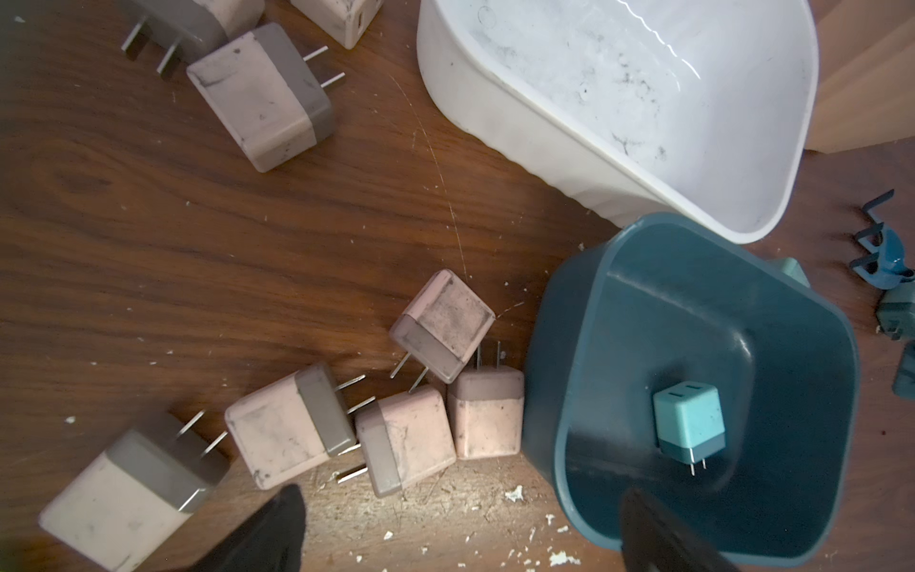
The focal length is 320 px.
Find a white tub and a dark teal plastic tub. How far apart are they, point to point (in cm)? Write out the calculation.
White tub: at (649, 102), depth ≈ 24.0 cm
Dark teal plastic tub: at (665, 306), depth ≈ 24.9 cm
Offset across the image ≈ 14.4 cm
Depth offset = 24.9 − 24.0 = 0.9 cm
Distance = √(offset across the image² + depth offset²) = √(14.4² + 0.9²) = 14.4 cm
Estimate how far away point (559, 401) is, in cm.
15.2
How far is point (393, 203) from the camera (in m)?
0.184
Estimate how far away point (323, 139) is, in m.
0.164
